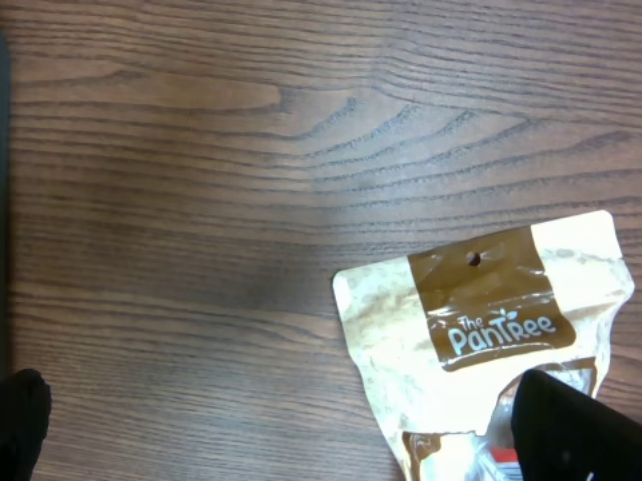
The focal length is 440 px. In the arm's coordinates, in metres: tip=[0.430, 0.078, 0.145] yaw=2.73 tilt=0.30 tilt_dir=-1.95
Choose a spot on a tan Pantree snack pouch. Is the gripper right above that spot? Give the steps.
Tan Pantree snack pouch: at (479, 309)
Spot straight below the gripper: (276, 258)
Error right in the picture ≈ 0.117 m
Error up in the picture ≈ -0.028 m
Picture right, in the arm's axes = (cos(yaw), sin(yaw)) = (cos(2.73), sin(2.73)) = (-0.916, 0.400)
Picture up, in the arm's axes = (-sin(yaw), cos(yaw)) = (-0.400, -0.916)
Move = error right × picture right + error up × picture up = 0.117 × (-0.916, 0.400) + (-0.028) × (-0.400, -0.916) = (-0.096, 0.072) m
New position = tip + move = (0.430, 0.078) + (-0.096, 0.072) = (0.334, 0.150) m
Distance to move = √((-0.096)² + 0.072²) = 0.120 m
Lined up (within 0.02 m)? 0.120 ≥ 0.02, so no
